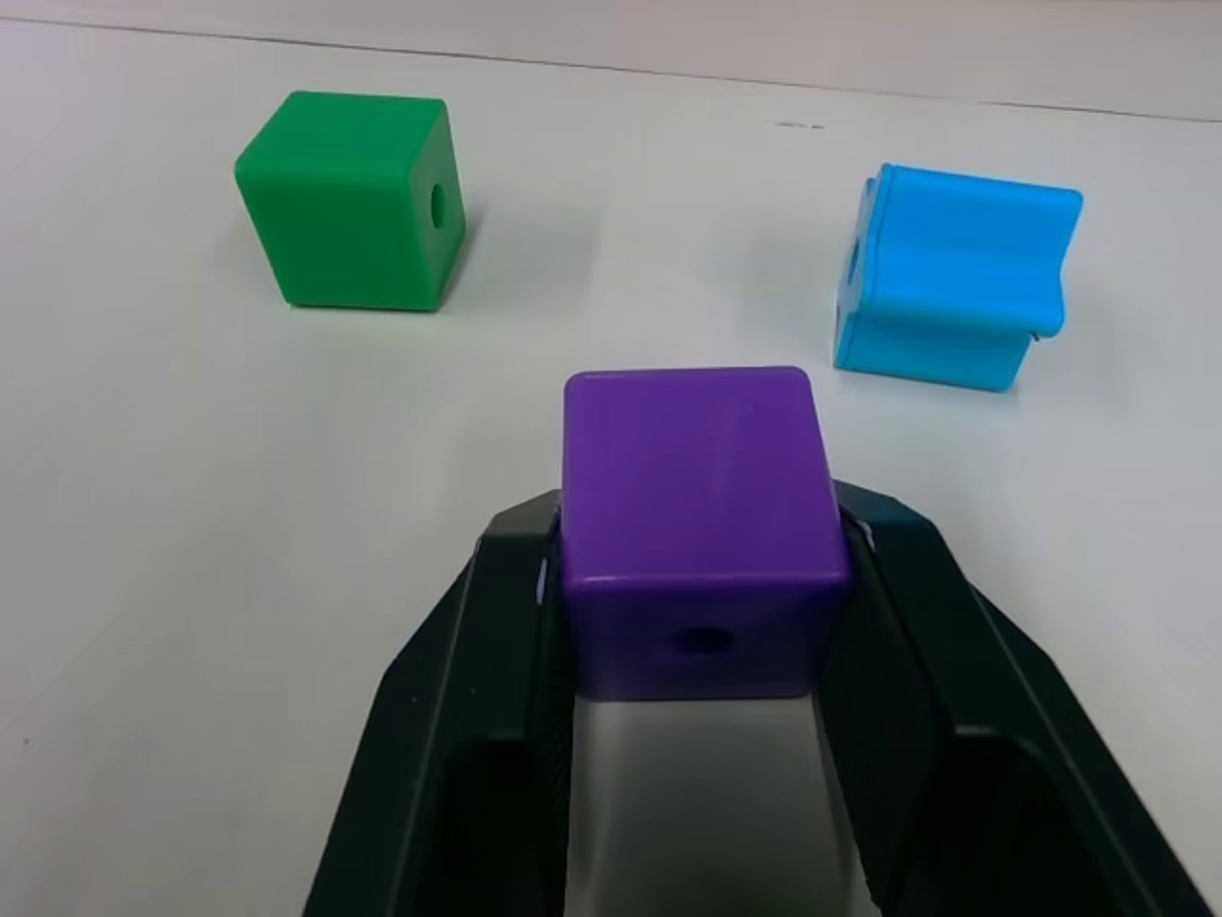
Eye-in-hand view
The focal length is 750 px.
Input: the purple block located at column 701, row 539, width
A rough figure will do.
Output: About 0.03 metres across.
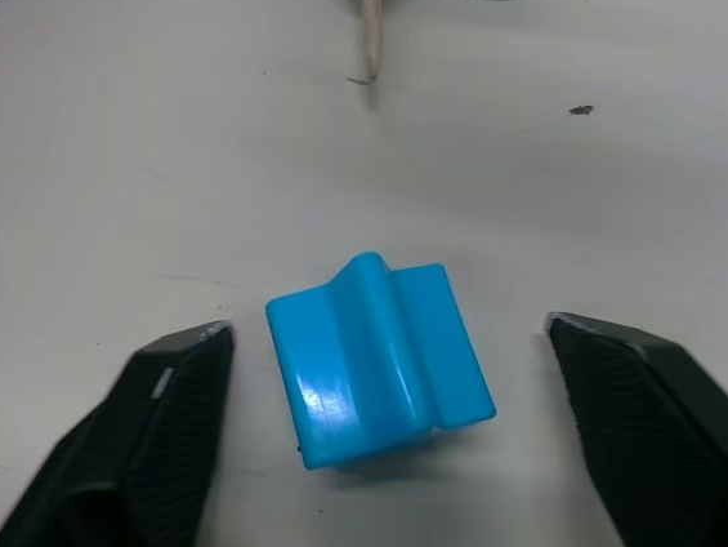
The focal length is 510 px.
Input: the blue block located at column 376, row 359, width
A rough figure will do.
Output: About 0.03 metres across.
